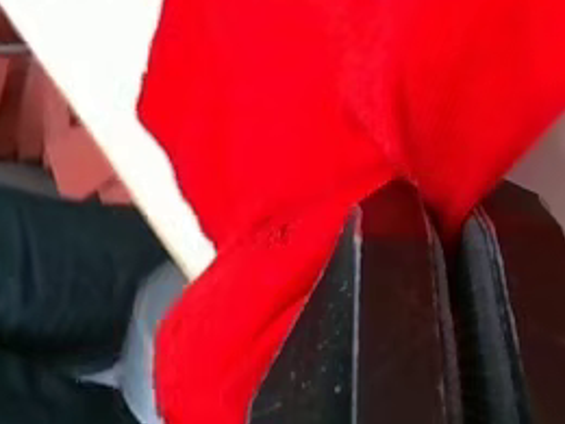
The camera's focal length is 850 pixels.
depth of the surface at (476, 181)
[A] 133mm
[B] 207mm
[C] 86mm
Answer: C
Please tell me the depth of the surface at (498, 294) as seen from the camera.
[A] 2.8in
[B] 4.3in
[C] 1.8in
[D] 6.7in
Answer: A
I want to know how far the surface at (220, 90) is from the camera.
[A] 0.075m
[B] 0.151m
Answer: B
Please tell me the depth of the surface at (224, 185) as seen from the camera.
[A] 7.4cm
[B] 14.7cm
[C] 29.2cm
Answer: B
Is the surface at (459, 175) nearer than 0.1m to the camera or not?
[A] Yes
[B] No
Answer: A
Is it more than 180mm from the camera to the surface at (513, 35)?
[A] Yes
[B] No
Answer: B
